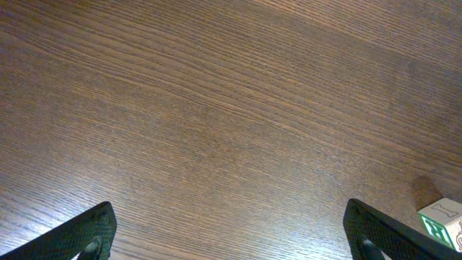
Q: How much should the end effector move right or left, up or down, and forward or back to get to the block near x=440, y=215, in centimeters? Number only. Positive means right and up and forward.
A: +19.3, -9.2, +8.7
